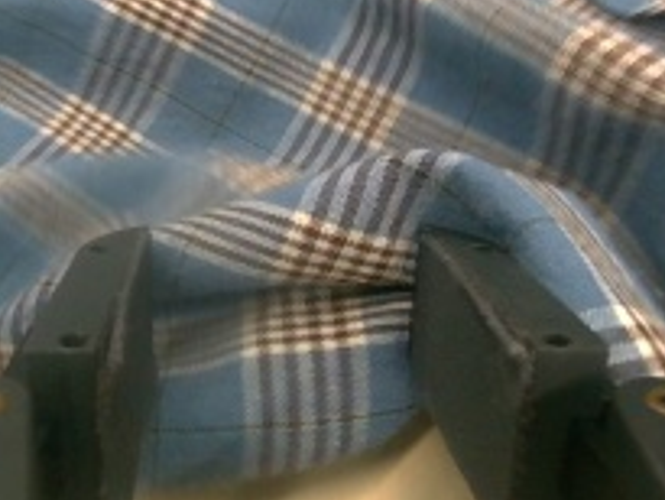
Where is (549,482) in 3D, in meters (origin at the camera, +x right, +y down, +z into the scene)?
(0.022, 0.024, 0.079)

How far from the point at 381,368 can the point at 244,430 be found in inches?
0.83

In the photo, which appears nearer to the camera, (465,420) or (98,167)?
(465,420)

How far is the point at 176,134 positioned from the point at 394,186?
64 millimetres

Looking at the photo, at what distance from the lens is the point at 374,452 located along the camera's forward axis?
0.10 m

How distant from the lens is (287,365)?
0.10 meters

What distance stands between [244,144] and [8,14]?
5.9cm

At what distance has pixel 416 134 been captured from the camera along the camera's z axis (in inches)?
5.64

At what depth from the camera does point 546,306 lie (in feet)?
0.28

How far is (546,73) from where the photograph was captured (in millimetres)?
128

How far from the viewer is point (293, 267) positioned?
3.99 inches

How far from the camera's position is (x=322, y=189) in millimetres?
101

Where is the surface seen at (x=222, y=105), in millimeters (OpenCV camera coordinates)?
(-24, -31, 149)

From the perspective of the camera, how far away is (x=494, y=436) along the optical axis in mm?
81

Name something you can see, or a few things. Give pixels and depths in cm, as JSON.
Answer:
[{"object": "shirt hem", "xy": [309, 254], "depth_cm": 10.1}]

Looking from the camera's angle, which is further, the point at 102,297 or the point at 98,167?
the point at 98,167

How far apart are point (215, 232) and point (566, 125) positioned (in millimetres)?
64

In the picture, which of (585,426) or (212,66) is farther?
(212,66)
